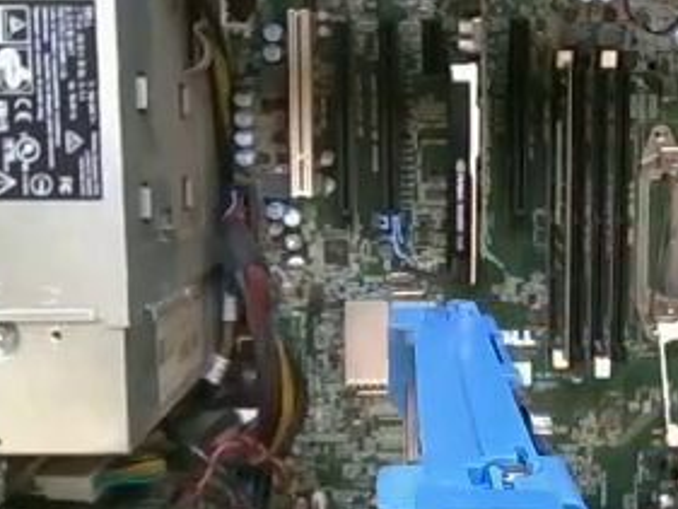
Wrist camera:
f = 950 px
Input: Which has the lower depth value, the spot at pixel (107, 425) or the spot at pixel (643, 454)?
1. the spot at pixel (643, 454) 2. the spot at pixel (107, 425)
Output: 2.
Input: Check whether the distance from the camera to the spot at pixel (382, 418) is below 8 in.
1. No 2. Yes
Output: 1.
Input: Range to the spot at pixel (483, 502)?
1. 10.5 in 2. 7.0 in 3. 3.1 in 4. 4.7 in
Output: 4.
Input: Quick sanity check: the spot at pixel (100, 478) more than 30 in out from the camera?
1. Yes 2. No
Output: 2.
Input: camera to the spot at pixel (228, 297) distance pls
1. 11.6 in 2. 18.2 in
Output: 2.
